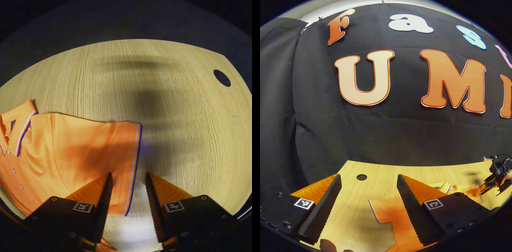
- Range to the point at x=313, y=92?
- 0.520 m
- I want the one farther from the camera, the point at x=360, y=118 or the point at x=405, y=68.
- the point at x=360, y=118
- the depth at the point at x=437, y=143?
- 0.570 m
- How far into the scene is the point at x=280, y=159, counting from the camera?
- 0.370 m
- I'd like to know the distance between the point at x=360, y=118 and the point at x=437, y=143.
- 0.456 m
- Give me the range from the camera to the point at x=359, y=145.
- 0.652 m
- Please estimate how far the point at x=352, y=47 lies from the point at x=280, y=159.
- 0.804 m
- i need the depth for the point at x=352, y=47
- 0.441 m
